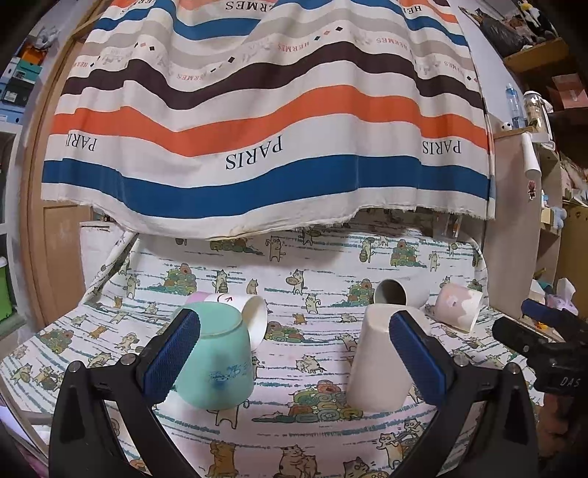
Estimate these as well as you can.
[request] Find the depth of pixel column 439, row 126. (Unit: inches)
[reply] The camera is 17.2 in from pixel column 439, row 126.
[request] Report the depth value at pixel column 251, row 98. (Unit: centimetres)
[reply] Looks like 38.0 cm.
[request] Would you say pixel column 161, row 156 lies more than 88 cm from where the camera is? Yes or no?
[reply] No.
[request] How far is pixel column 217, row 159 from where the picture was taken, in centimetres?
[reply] I'd estimate 40.4 cm.
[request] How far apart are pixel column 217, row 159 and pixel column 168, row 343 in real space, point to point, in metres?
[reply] roughly 0.403 m
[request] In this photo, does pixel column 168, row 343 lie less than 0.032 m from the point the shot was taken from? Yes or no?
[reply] No.
